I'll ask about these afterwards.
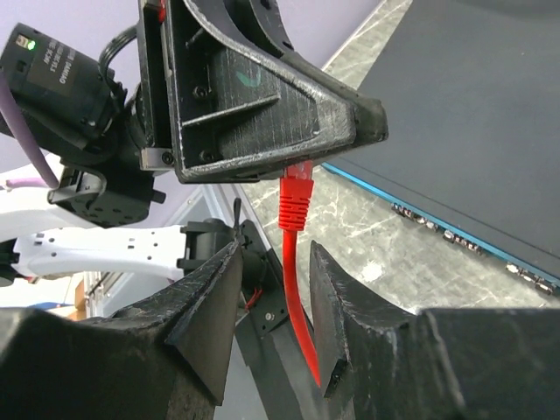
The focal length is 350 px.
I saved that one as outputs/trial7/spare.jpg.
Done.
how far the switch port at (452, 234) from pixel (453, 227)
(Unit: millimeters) Best guess: 16mm.
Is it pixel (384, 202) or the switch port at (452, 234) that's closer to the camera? The switch port at (452, 234) sits closer.
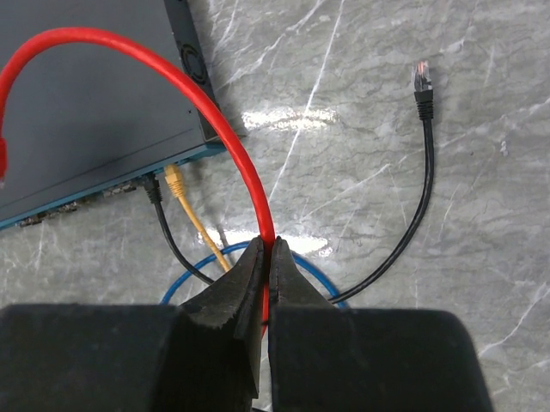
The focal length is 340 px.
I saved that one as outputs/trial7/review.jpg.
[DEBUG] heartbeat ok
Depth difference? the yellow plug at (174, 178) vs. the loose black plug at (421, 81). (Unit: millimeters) Roughly 72mm farther from the camera.
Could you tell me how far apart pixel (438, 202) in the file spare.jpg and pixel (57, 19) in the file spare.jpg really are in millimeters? approx 551mm
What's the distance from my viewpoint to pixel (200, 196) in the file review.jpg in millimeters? Roughly 350mm from the viewpoint.
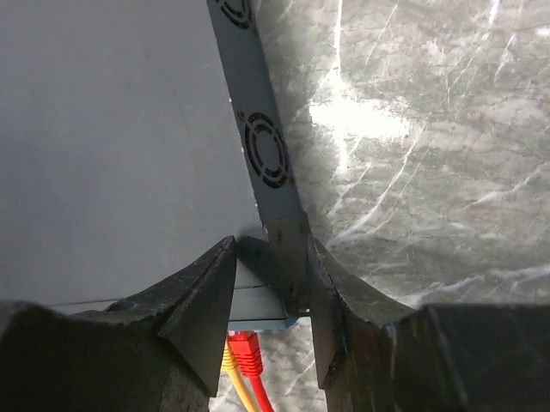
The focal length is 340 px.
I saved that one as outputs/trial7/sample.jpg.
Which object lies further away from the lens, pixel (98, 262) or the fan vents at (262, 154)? Pixel (98, 262), by depth.
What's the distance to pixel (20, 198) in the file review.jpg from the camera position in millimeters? About 384mm from the camera.
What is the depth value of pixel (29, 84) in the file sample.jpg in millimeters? It's roughly 216mm from the lens.
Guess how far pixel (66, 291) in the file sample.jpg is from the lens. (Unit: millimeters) I'd say 230mm.
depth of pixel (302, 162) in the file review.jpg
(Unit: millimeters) Close to 307mm.
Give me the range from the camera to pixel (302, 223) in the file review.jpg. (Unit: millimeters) 315mm.
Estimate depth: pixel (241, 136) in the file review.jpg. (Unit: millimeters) I'd estimate 323mm.
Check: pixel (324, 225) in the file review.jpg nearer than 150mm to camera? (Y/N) N
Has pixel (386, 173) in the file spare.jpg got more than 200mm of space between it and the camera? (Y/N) Y
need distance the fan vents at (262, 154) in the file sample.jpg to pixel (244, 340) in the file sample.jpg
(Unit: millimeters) My estimate is 96mm.
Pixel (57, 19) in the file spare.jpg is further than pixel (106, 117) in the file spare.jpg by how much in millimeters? 250mm farther.
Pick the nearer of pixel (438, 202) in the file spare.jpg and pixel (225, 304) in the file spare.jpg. Looks like pixel (225, 304) in the file spare.jpg.
